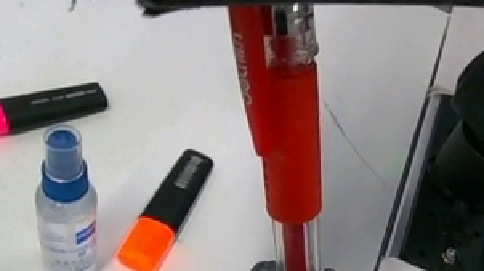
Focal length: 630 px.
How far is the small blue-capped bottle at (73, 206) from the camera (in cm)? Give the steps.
Actual size ~ 3.0 cm
Edges: (36, 206), (96, 206)
Apparent size = 96 - 36 = 60 px
Distance from the camera = focal length * actual size / apparent size = 630 * 3.0 / 60 = 31.5 cm
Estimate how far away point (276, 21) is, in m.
0.089
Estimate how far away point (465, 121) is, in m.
0.456
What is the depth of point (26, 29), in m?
0.497
